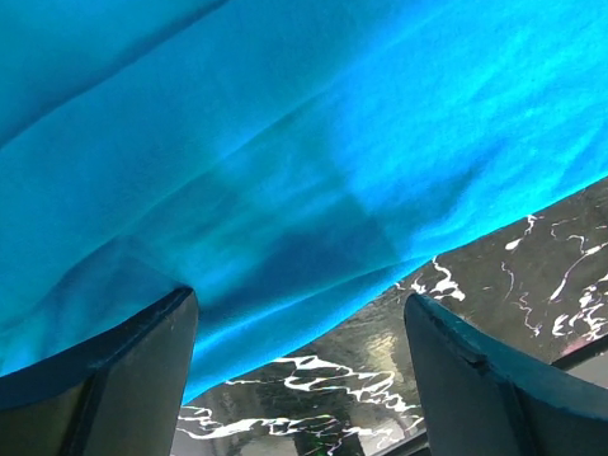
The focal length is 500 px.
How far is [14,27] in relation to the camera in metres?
0.082

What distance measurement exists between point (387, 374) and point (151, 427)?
0.171m

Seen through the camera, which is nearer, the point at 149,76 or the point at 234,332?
the point at 149,76

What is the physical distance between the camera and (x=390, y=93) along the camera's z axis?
0.375ft

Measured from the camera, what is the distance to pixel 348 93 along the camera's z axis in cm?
11.2

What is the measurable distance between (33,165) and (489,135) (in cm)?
10.9

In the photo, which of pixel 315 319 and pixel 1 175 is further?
pixel 315 319

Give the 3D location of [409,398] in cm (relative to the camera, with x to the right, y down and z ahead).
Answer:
(6.4, 10.4, 29.9)

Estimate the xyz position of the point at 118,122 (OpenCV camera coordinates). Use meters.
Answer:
(-0.036, -0.021, 0.097)

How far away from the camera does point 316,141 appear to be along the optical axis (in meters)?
0.119

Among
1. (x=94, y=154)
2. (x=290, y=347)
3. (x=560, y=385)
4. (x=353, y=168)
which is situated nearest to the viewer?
(x=560, y=385)

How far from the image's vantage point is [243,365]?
16.9 cm

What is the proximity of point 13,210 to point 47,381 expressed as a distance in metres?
0.043

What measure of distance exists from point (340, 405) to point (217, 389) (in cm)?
9.0

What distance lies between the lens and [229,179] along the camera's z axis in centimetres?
12.0

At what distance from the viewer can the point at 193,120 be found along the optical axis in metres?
0.099

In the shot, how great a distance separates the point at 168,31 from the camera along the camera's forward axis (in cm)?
9.0

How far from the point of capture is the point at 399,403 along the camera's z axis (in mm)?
301

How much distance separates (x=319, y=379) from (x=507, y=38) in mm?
171

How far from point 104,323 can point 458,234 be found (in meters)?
0.107

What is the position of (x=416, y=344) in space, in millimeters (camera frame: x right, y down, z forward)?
(31, 33, 137)

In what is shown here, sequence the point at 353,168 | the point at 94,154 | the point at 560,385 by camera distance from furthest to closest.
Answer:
1. the point at 353,168
2. the point at 94,154
3. the point at 560,385

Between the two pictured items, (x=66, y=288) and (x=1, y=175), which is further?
(x=66, y=288)
